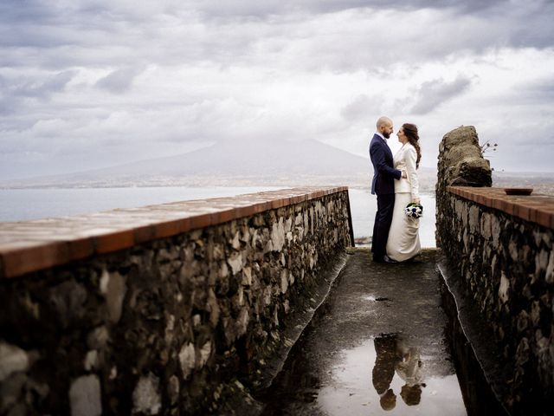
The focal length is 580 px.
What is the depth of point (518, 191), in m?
5.945
